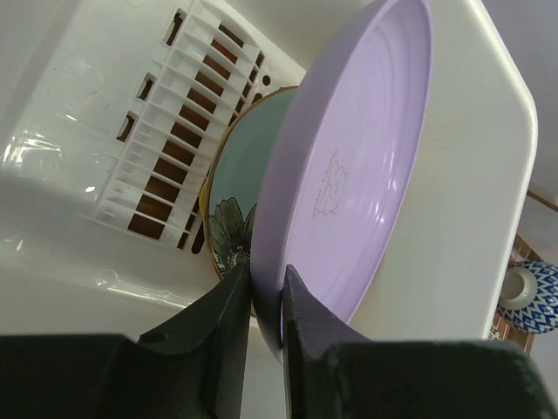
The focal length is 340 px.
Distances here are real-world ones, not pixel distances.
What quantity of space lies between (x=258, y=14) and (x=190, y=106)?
0.303 ft

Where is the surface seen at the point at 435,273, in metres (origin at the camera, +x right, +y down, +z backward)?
(0.132, 0.054, -0.297)

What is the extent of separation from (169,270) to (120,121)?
0.360 ft

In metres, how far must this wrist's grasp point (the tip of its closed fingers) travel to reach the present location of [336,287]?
0.094

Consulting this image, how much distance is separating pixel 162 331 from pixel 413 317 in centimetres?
27.0

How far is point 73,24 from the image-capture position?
20.3cm

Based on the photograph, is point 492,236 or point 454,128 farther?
point 454,128

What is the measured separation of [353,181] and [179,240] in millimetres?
137

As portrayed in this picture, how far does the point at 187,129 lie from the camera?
0.251 meters

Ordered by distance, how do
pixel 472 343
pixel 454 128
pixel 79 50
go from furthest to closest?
pixel 454 128 > pixel 79 50 > pixel 472 343

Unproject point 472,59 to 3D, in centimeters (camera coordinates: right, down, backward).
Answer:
(13.3, -10.8, -23.8)

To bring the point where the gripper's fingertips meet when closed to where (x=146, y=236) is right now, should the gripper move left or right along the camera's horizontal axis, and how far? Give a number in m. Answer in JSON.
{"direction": "left", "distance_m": 0.090}

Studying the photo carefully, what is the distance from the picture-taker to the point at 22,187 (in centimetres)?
19.8

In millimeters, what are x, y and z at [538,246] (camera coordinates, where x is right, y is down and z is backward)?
(453, 61, -600)

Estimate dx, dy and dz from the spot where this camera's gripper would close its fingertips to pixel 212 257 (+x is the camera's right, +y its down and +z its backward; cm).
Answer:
(-4.1, 0.6, -8.2)

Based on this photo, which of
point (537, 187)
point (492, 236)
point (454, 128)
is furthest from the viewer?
point (537, 187)

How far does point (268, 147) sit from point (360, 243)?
0.097 metres

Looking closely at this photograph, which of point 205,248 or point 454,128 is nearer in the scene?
point 205,248

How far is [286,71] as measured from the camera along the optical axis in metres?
0.298

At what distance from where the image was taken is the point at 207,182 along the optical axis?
0.227m

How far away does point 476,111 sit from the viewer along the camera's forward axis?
285mm

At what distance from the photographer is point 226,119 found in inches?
10.46

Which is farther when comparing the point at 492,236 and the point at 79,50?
the point at 492,236

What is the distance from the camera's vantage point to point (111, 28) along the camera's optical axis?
216mm

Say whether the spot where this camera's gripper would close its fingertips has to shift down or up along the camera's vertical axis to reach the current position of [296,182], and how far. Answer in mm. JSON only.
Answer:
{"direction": "up", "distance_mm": 33}

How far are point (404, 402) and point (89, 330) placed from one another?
0.247 metres

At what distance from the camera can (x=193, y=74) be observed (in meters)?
0.249
